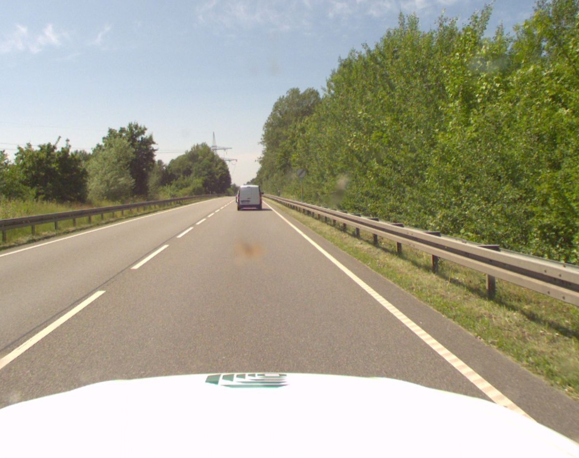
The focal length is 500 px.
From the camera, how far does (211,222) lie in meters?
22.1

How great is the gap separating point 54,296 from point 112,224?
15442 millimetres

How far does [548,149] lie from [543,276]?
5591mm

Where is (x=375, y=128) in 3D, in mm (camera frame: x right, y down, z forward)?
(3290, -3888, 19672)

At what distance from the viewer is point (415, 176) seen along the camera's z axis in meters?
15.9

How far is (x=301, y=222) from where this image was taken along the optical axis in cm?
2190

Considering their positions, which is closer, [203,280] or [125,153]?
[203,280]

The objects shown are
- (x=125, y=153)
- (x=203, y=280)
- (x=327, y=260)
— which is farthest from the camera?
(x=125, y=153)

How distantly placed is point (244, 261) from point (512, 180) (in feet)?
18.1

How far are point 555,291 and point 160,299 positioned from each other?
4.67 metres

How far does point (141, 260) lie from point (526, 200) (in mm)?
7821

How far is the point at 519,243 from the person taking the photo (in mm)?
10211

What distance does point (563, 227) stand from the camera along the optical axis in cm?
824

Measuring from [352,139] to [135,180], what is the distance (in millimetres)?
28617

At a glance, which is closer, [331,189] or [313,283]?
[313,283]

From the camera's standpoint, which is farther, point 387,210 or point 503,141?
point 387,210

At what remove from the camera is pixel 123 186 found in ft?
134

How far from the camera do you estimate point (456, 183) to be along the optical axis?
41.6 ft

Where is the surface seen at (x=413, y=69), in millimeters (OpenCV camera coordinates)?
(4197, -5457, 17324)

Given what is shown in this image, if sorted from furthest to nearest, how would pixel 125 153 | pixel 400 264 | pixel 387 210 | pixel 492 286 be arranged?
1. pixel 125 153
2. pixel 387 210
3. pixel 400 264
4. pixel 492 286

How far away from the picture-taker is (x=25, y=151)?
3158 cm

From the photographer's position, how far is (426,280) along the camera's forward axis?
7959 mm

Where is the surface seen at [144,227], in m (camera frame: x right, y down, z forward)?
(-5.89, -0.06, 19.62)
